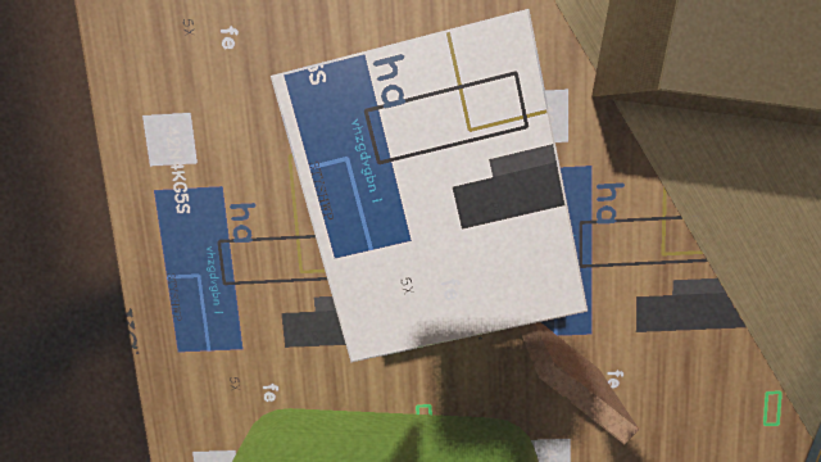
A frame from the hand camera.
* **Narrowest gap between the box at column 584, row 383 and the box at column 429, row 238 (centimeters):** 2
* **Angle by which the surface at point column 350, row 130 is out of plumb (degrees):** 90
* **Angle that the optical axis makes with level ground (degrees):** 78
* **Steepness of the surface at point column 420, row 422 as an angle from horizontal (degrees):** 90
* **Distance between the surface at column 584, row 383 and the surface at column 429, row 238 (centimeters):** 8
